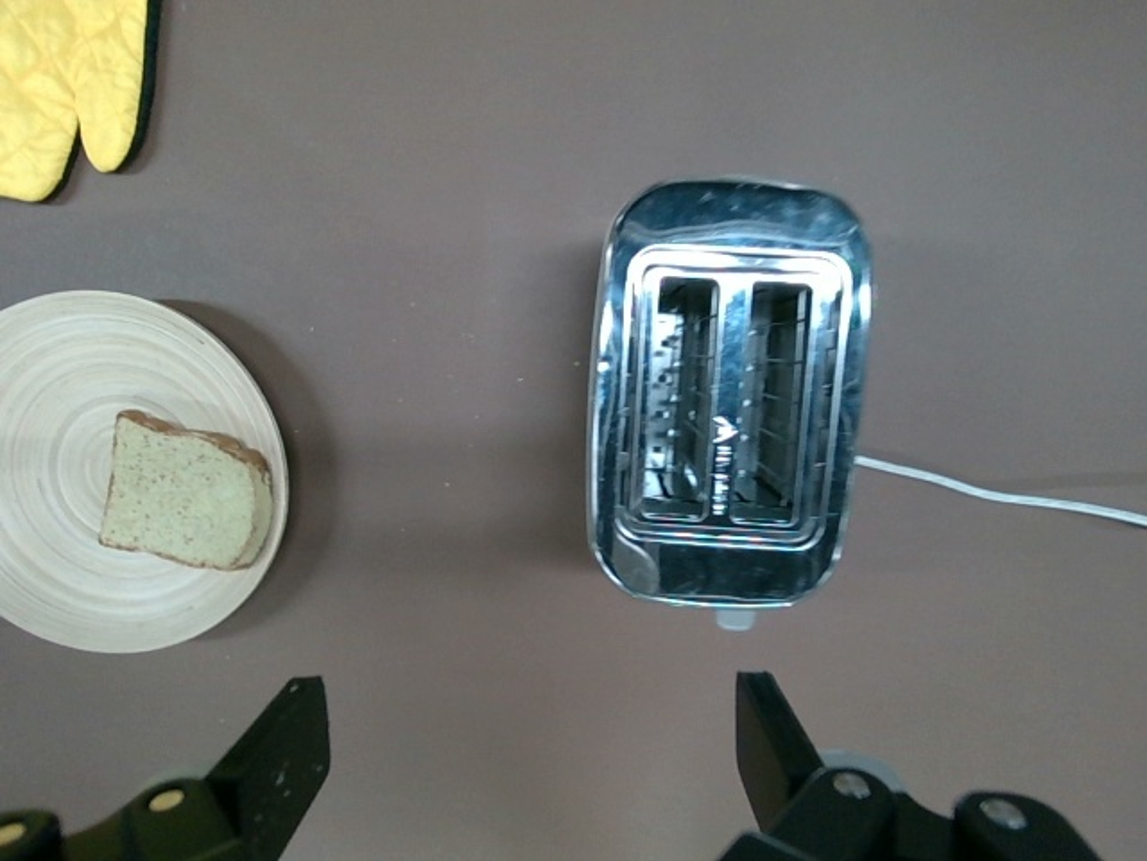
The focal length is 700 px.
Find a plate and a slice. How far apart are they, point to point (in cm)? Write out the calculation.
Plate: pixel (85, 357), depth ~ 56.9 cm
Slice: pixel (189, 492), depth ~ 58.3 cm
Gap across the image ~ 13.8 cm
Depth gap = 58.3 - 56.9 = 1.4 cm
Distance = sqrt(gap across the image**2 + depth gap**2) = sqrt(13.8**2 + 1.4**2) = 13.9 cm
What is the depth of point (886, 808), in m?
0.099
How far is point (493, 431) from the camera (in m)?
0.584
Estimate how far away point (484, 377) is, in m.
0.578
